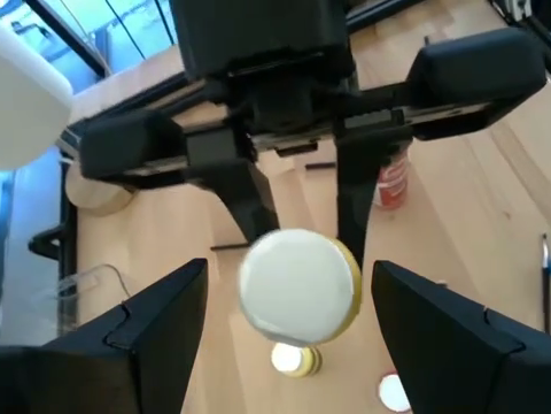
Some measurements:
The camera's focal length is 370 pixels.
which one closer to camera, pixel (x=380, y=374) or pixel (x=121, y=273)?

pixel (x=380, y=374)

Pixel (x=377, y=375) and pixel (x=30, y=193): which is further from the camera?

pixel (x=30, y=193)

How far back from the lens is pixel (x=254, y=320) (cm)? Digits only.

8.3

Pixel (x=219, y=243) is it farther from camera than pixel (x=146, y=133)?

Yes.

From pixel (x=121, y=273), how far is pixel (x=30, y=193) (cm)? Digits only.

178.6

